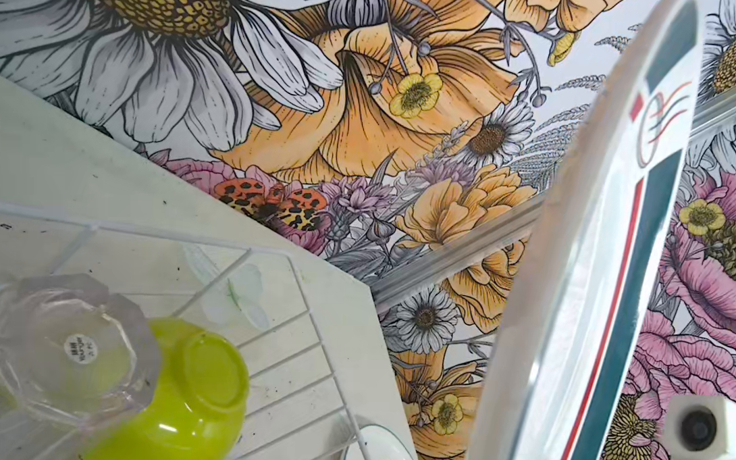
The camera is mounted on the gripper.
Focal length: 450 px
Work out how far point (277, 43) is from the camera's viewpoint. Measure in centimetres. about 45.9 cm
Point (153, 79) is how far from the camera in centimetres? about 46.3 cm
Who's farther from the camera here, point (651, 446) or point (55, 413)? point (651, 446)
Checking: how far is point (136, 127) from my camera right now in centimetres? about 50.0 cm
how far point (646, 356) from point (277, 43)
Measure in centimetres. about 62.3 cm
